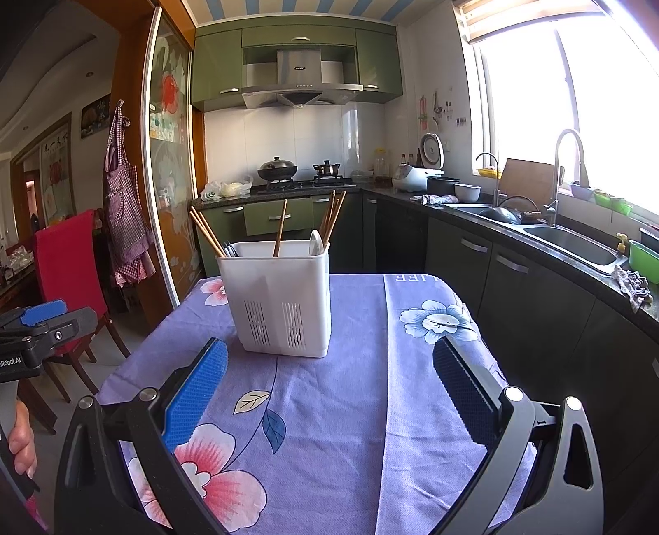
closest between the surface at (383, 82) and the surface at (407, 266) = The surface at (407, 266).
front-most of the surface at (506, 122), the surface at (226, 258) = The surface at (226, 258).
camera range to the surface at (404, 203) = 4.0 feet.
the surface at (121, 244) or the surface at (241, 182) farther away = The surface at (241, 182).
